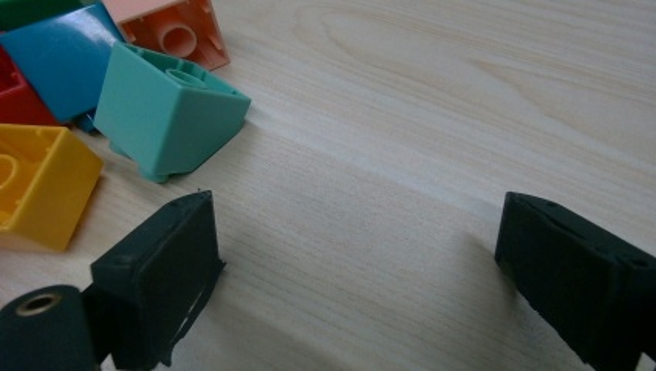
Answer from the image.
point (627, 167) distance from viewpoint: 0.116 meters
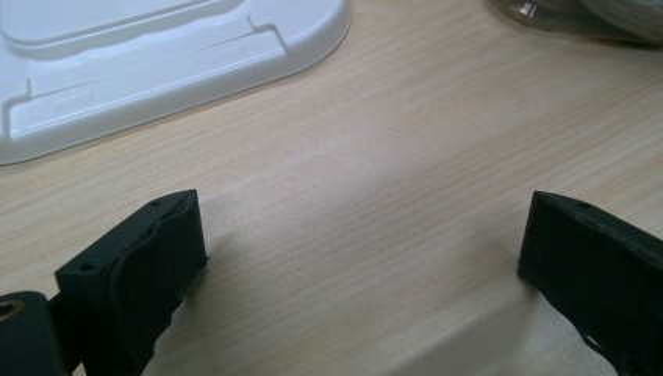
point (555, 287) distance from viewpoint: 0.077 meters
